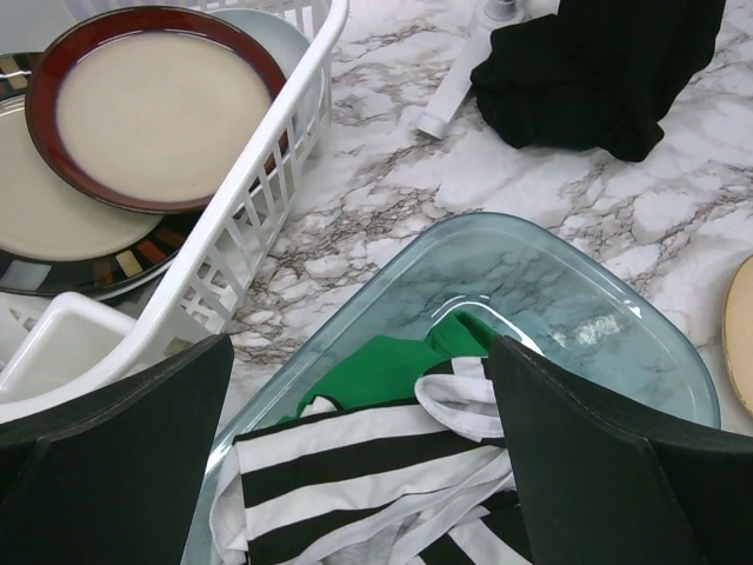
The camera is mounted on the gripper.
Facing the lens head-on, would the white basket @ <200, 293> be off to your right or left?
Right
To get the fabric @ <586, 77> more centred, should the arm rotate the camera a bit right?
Yes
